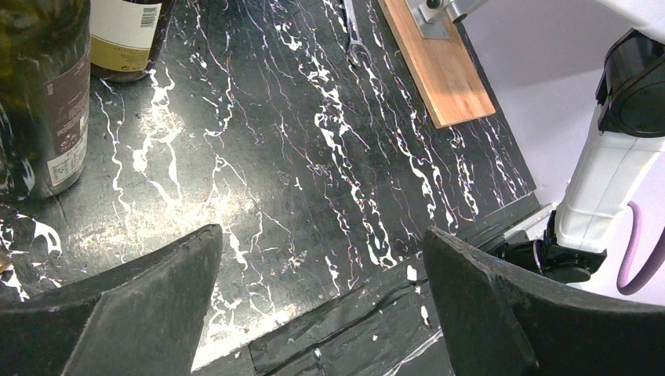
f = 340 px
Relative to the bottle at (45, 29), does the small wrench at (356, 47) belong to the background or the foreground of the shot? -> The background.
From the camera's view, which way, left or right, would the gripper need to slide to meet the bottle at (45, 29)? -> Left.
Is it false or true that the bottle at (45, 29) lies on the side of the small wrench at (356, 47) opposite the left? -> False.
